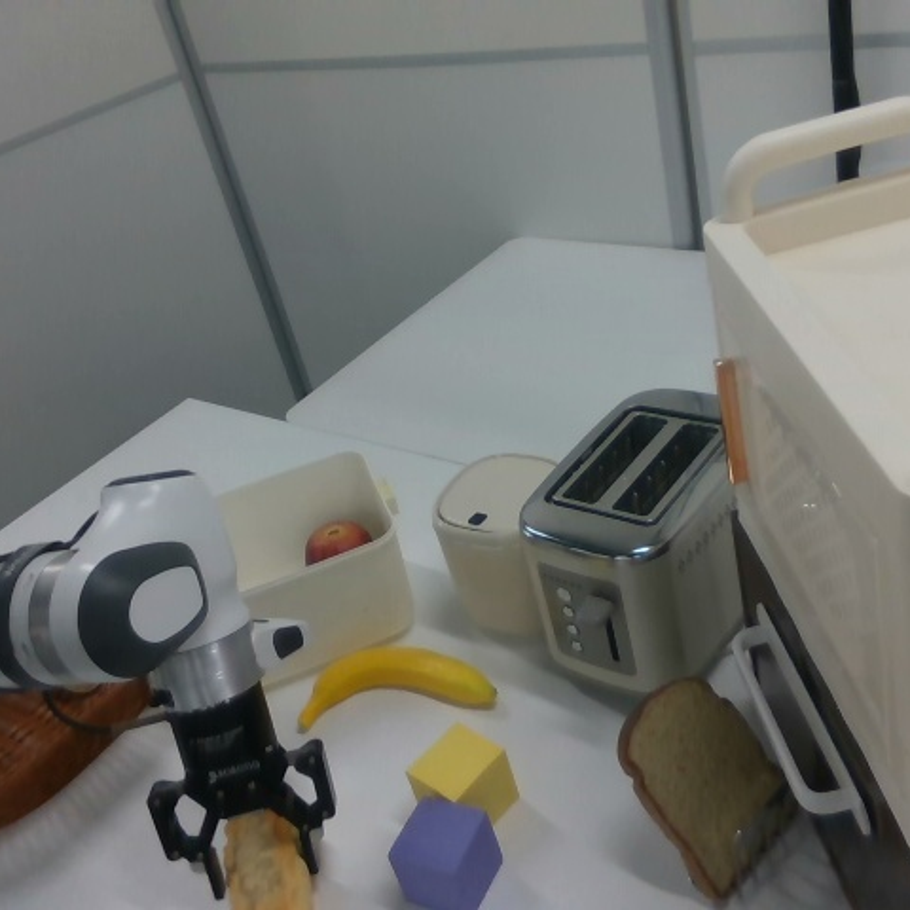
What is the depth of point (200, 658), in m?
0.867
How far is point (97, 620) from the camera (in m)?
0.767
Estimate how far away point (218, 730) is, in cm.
88.6
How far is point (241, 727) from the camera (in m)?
0.893
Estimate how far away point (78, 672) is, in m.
0.785
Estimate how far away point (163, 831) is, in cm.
92.1
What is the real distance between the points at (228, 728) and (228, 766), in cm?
3.1
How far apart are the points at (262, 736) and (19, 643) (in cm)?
21.0
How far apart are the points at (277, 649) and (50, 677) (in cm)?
18.7
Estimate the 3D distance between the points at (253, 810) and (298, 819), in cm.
3.7
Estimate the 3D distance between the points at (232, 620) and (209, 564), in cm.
5.0
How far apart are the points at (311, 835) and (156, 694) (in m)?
0.179
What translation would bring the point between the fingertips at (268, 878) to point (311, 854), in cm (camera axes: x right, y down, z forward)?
3.8, -2.4, -1.2
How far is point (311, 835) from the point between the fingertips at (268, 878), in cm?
5.5
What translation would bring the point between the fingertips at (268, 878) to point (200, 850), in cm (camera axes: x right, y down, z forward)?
-5.1, -3.2, -2.3
